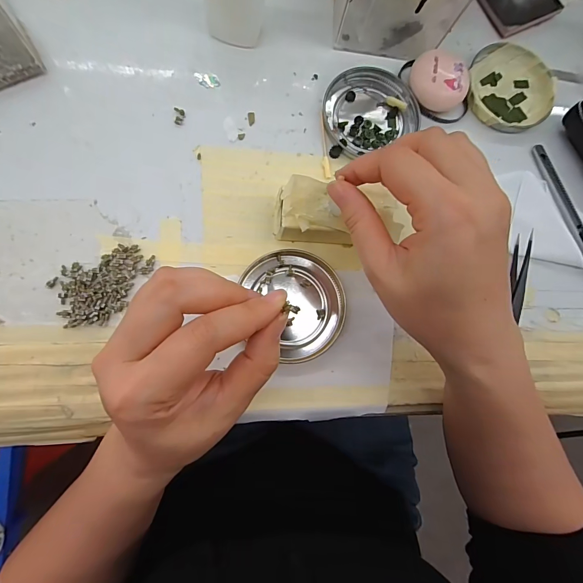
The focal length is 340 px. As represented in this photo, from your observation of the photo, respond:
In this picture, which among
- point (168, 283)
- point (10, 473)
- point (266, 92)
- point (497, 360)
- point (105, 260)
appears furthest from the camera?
point (10, 473)

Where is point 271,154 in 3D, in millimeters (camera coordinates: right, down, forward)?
(-15, -107, 264)

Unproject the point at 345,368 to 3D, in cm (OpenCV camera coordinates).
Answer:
(3.9, 5.6, 24.9)

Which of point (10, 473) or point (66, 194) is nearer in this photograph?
point (66, 194)

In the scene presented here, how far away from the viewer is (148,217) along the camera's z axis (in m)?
0.246

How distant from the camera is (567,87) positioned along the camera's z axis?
318mm

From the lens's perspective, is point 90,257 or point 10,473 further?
point 10,473

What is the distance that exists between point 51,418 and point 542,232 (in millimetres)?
392

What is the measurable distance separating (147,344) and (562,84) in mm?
424

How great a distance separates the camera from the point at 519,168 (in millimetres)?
289

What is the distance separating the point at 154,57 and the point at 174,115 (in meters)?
0.051

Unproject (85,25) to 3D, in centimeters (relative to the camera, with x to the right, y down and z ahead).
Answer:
(-15.8, -20.4, 25.9)

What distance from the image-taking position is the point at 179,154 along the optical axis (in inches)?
10.01

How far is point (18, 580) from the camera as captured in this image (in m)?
0.237

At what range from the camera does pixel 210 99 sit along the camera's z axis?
0.263 meters

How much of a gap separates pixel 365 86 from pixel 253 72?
0.301ft

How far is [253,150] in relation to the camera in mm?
263

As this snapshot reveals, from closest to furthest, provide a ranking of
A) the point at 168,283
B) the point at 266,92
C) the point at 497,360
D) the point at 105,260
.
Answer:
the point at 168,283 < the point at 497,360 < the point at 105,260 < the point at 266,92

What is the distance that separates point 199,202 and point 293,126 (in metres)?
0.097

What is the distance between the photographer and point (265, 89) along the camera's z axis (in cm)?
27.0

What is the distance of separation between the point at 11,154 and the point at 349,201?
0.792ft

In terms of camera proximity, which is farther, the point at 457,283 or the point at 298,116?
the point at 298,116

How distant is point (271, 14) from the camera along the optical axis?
0.282 m
